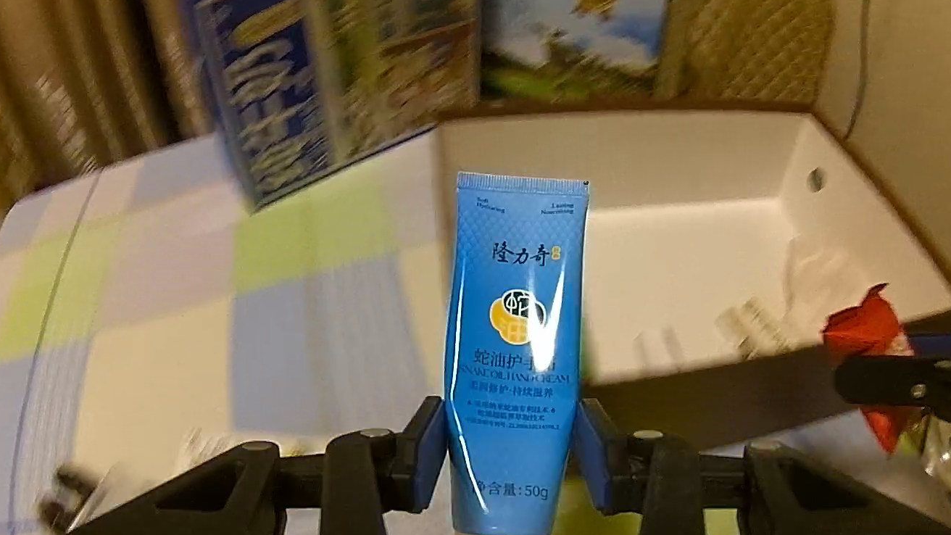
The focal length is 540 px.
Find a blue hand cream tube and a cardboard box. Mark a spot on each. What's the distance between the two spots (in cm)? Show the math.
Blue hand cream tube: at (512, 317), depth ≈ 16.0 cm
Cardboard box: at (335, 43), depth ≈ 43.3 cm
Difference in the image plane ≈ 27.3 cm
Depth difference = 43.3 - 16.0 = 27.3 cm
Straight-line distance = √(difference in the image plane² + depth difference²) = √(27.3² + 27.3²) = 38.6 cm
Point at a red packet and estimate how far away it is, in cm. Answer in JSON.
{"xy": [859, 330], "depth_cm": 17.9}
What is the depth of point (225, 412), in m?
0.338
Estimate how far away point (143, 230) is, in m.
0.461
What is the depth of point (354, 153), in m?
0.524
